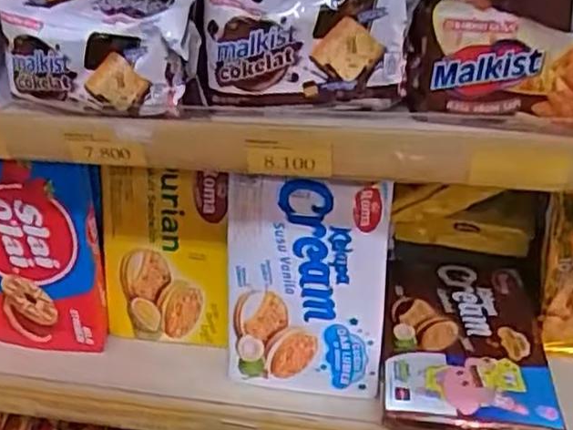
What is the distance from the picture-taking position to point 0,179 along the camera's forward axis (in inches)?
22.05

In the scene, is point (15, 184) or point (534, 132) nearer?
point (534, 132)

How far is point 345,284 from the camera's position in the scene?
549 mm

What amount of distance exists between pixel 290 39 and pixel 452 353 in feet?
0.981

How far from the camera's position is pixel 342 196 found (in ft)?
1.718

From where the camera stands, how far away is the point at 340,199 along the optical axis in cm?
52.4

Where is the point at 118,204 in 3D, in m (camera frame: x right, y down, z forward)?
(-0.147, -0.009, 0.608)

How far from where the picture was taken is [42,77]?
43.6cm

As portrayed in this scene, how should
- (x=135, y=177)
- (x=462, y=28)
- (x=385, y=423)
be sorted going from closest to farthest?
(x=462, y=28) → (x=385, y=423) → (x=135, y=177)

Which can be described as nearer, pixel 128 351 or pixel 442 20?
pixel 442 20

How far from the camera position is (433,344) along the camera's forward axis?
0.592m

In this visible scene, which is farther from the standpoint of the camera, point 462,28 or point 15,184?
point 15,184

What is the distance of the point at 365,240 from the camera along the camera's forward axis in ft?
1.749

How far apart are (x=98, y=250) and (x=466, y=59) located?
35.0 centimetres

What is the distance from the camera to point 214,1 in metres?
0.422

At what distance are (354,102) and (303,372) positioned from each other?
0.251 metres

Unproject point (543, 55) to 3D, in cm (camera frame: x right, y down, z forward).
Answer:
(13.6, -8.6, 39.6)

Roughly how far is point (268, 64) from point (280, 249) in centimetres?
16.9

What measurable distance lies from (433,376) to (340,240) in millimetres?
127

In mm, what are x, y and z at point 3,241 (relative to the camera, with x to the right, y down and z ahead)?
(-245, 23, 589)

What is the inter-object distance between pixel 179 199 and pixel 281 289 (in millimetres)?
120

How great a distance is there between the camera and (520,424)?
523 millimetres

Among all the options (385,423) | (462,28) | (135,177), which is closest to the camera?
(462,28)
